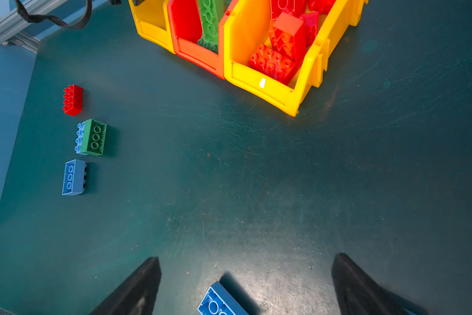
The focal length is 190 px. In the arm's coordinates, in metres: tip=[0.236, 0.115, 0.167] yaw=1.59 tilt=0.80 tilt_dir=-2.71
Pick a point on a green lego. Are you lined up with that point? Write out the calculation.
Green lego: pixel (93, 138)
Spot straight below the gripper: (284, 234)
Gap right in the picture ≈ -0.367 m
Gap up in the picture ≈ 0.163 m
Picture right, in the arm's axes = (cos(yaw), sin(yaw)) = (cos(1.59), sin(1.59)) = (-0.019, 1.000)
Picture up, in the arm's axes = (-sin(yaw), cos(yaw)) = (-1.000, -0.019)
Move = gap right × picture right + gap up × picture up = -0.367 × (-0.019, 1.000) + 0.163 × (-1.000, -0.019) = (-0.156, -0.370) m
Goal = tip + move = (0.236, 0.115) + (-0.156, -0.370) = (0.080, -0.255) m
Distance to move = √((-0.156)² + (-0.370)²) = 0.402 m
Lined up (within 0.02 m)? 0.402 ≥ 0.02, so no
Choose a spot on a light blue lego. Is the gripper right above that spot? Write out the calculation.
Light blue lego: pixel (227, 313)
Spot straight below the gripper: (284, 234)
Gap right in the picture ≈ -0.069 m
Gap up in the picture ≈ -0.082 m
Picture right, in the arm's axes = (cos(yaw), sin(yaw)) = (cos(1.59), sin(1.59)) = (-0.019, 1.000)
Picture up, in the arm's axes = (-sin(yaw), cos(yaw)) = (-1.000, -0.019)
Move = gap right × picture right + gap up × picture up = -0.069 × (-0.019, 1.000) + (-0.082) × (-1.000, -0.019) = (0.083, -0.067) m
Goal = tip + move = (0.236, 0.115) + (0.083, -0.067) = (0.319, 0.048) m
Distance to move = √(0.083² + (-0.067)²) = 0.107 m
Lined up (within 0.02 m)? 0.107 ≥ 0.02, so no
